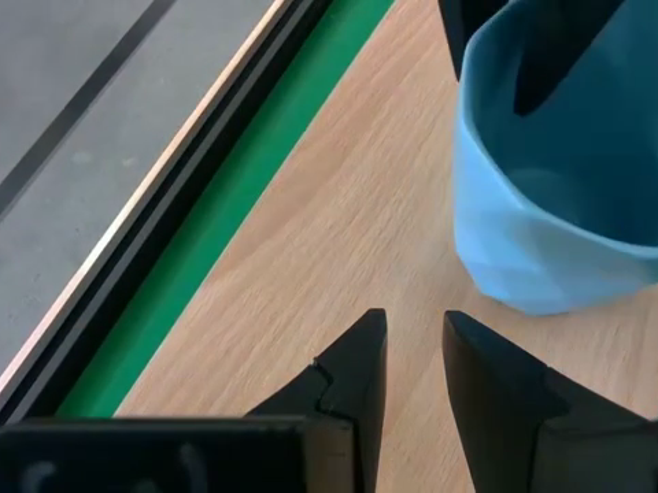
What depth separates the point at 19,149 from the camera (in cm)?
146.4

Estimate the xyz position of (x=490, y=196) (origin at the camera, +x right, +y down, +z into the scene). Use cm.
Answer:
(4.4, -1.4, 11.7)

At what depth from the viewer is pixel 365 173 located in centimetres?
22.4

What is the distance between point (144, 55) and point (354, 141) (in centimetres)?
155.8

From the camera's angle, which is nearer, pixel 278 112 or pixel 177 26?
pixel 278 112

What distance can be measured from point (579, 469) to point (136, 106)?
1.611 metres

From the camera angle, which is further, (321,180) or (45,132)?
(45,132)

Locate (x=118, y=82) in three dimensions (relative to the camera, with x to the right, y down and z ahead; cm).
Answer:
(-67.4, -52.9, 150.8)

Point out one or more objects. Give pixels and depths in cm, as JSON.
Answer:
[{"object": "shelf board", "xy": [343, 218], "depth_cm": 21.6}, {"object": "blue mug", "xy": [606, 151], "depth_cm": 15.8}]

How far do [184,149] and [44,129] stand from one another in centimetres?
148.1

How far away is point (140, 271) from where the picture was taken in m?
0.263

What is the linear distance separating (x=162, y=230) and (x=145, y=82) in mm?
1415

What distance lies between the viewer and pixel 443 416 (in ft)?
0.583

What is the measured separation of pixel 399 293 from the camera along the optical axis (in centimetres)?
19.9

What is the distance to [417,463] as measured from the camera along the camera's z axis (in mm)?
172

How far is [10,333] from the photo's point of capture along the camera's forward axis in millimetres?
1237

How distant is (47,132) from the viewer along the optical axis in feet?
4.834

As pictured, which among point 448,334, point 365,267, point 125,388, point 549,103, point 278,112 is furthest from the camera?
point 278,112
